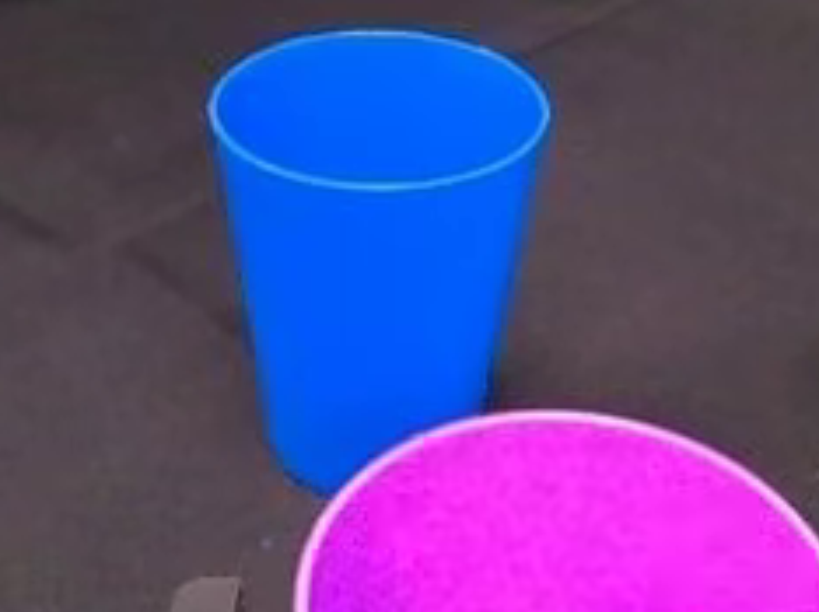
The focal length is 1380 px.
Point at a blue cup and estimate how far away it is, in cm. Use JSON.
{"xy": [379, 148], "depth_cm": 30.0}
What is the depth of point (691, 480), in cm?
18.0
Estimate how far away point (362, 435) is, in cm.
26.9
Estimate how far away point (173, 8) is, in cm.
48.6
